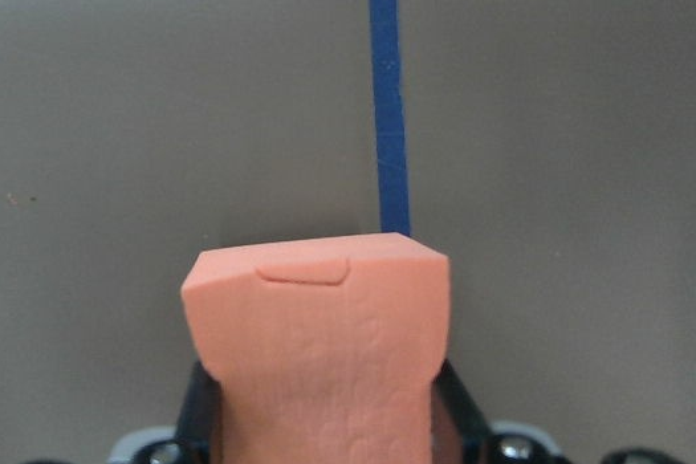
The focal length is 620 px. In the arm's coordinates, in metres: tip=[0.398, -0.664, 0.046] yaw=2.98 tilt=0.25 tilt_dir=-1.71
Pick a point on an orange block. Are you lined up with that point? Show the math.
Orange block: pixel (320, 334)
Where the gripper would land: (320, 393)
Offset right in the picture ≈ -0.001 m
Offset up in the picture ≈ 0.018 m
Picture right, in the arm's axes = (cos(yaw), sin(yaw)) = (cos(2.98), sin(2.98)) = (-0.987, 0.161)
Picture up, in the arm's axes = (-sin(yaw), cos(yaw)) = (-0.161, -0.987)
Move = offset right × picture right + offset up × picture up = -0.001 × (-0.987, 0.161) + 0.018 × (-0.161, -0.987) = (-0.002, -0.018) m
Goal = tip + move = (0.398, -0.664) + (-0.002, -0.018) = (0.396, -0.682) m
Length of the move = √((-0.002)² + (-0.018)²) = 0.018 m
Lined up (within 0.02 m)? 0.018 < 0.02, so yes
